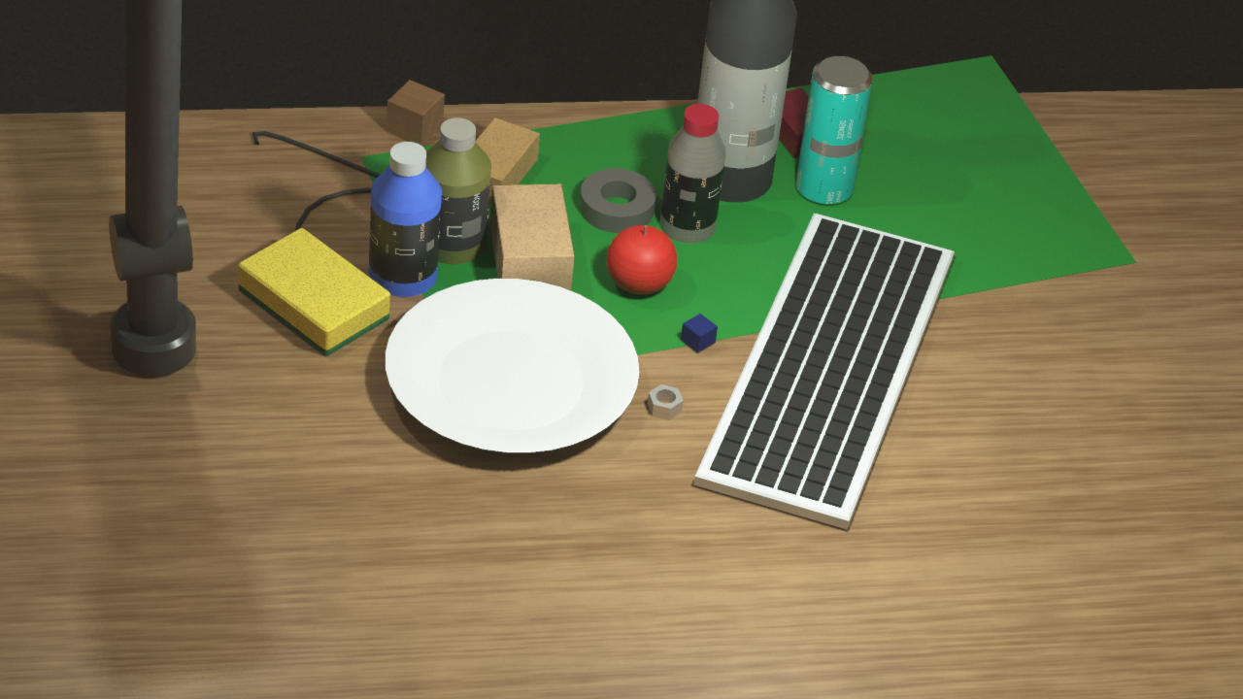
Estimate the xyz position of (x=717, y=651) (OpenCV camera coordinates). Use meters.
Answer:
(0.074, 0.233, 2.376)

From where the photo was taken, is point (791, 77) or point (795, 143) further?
point (791, 77)

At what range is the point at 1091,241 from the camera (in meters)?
2.774

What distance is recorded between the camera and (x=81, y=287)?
103.19 inches

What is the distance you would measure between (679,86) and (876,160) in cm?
134.0

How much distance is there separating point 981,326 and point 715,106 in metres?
0.302

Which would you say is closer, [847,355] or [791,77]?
[847,355]

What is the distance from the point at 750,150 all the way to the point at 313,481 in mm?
526

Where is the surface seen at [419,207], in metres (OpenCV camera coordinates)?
(-0.169, -0.119, 2.583)

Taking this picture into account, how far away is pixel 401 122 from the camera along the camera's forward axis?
2.790 m

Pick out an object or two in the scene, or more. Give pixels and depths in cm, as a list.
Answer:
- box [531, 234]: 264.9 cm
- cube [415, 113]: 277.4 cm

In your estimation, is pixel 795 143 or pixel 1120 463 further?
pixel 795 143

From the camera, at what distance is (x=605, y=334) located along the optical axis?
2604 mm

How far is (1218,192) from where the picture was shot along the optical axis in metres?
2.841

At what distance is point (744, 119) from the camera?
106.65 inches

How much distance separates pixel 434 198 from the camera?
2593 millimetres

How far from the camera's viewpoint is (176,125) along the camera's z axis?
237.3 centimetres

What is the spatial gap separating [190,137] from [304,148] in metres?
0.103
